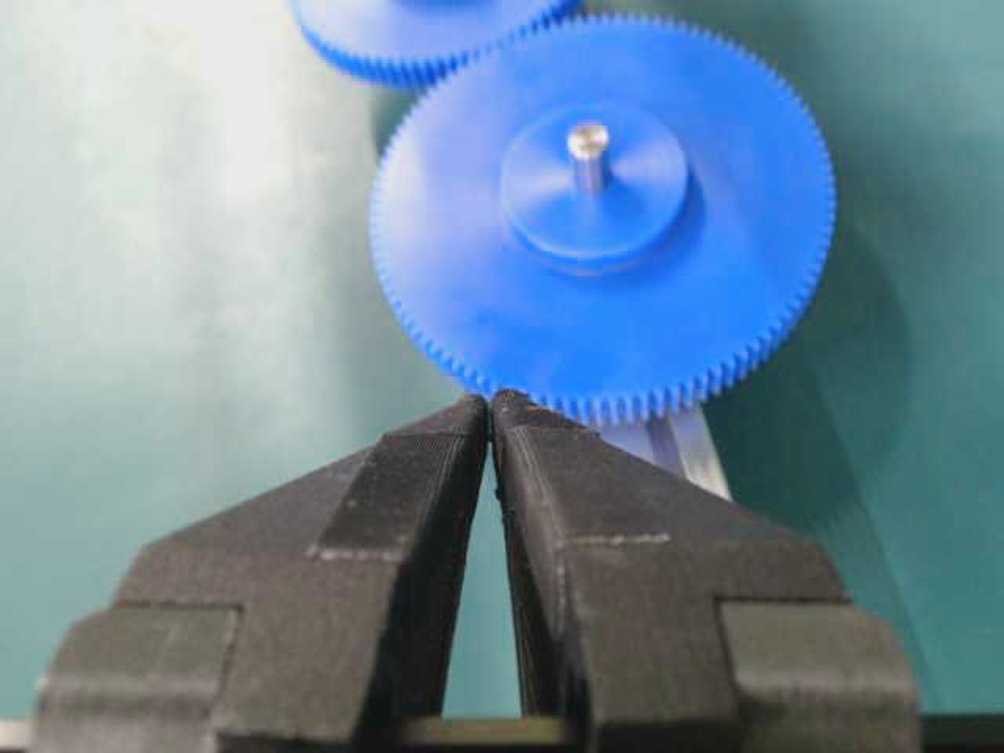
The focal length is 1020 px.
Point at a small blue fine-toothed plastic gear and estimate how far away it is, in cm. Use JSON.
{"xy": [604, 204], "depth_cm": 31.5}
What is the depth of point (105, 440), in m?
0.377
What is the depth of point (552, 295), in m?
0.316
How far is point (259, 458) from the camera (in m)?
0.365
